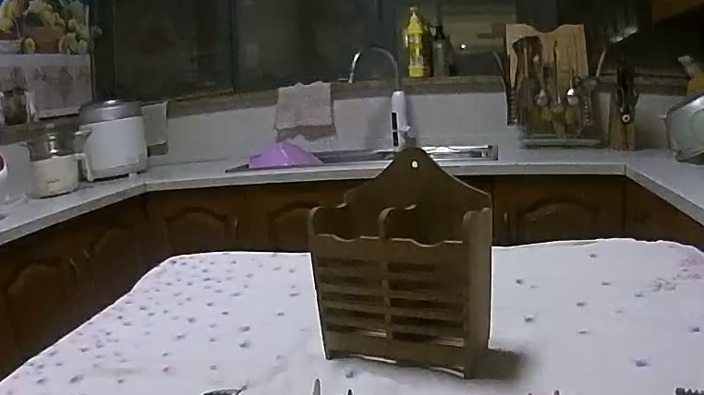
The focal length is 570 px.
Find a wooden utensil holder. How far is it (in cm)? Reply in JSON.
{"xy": [403, 255], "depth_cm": 45.8}
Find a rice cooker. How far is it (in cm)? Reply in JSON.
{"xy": [110, 129], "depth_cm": 169.5}
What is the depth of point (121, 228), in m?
1.49
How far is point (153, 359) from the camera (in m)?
0.50
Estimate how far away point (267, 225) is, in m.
1.58
